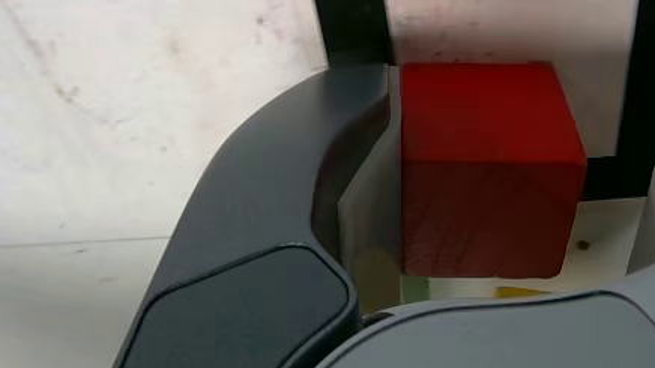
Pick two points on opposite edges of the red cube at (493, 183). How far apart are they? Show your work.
Physical size: about 5.3 cm
Opposite edges: (493, 65), (493, 275)
Size in the image = 275 - 65 = 210 px
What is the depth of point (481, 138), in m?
0.13
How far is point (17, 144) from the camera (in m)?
0.18
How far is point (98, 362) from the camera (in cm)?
25.8
